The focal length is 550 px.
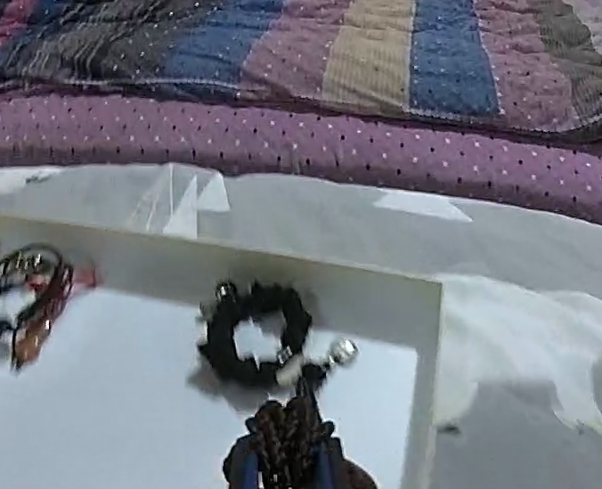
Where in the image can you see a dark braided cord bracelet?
[284, 440]

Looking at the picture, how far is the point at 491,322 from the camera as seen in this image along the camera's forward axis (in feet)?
1.057

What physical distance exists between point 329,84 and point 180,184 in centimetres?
66.6

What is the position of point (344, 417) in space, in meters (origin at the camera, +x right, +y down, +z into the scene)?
(0.023, 0.090, 0.278)

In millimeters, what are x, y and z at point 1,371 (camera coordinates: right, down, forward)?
(-185, 74, 296)

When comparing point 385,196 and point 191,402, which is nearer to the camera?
point 191,402

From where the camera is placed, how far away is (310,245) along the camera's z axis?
1.215 feet

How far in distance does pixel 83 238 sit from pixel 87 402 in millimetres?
111

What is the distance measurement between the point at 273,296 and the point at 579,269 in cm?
21.7

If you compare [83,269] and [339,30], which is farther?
[339,30]

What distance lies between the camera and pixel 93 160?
1.028m

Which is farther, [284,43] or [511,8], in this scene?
[511,8]

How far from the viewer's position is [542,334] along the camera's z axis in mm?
315

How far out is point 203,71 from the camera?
105.3 centimetres

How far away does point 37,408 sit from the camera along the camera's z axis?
0.279 m

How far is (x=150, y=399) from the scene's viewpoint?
0.286m

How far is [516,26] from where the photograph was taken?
122.8 cm

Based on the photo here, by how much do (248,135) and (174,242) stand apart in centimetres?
68.5
